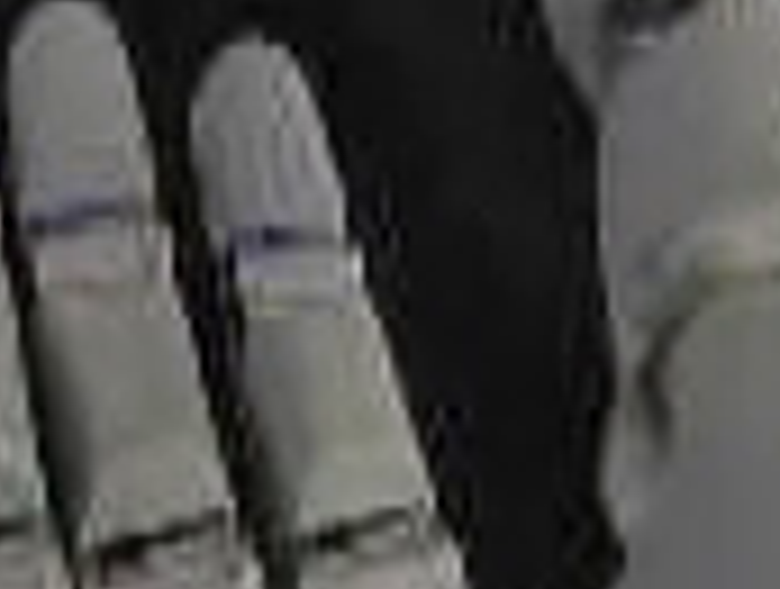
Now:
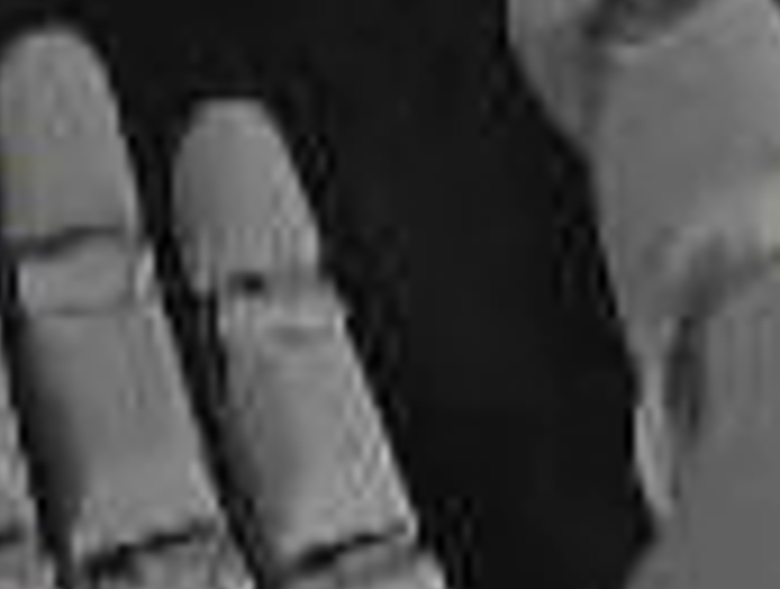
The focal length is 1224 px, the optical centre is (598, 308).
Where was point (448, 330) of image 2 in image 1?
[422, 51]
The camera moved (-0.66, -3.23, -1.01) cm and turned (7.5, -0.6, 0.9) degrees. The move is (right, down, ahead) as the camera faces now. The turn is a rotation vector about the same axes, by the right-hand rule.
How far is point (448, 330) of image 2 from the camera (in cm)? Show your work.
Same point in image 1: (422, 51)
Lens distortion: too large to triangulate
Estimated depth ≈ 65.0 cm
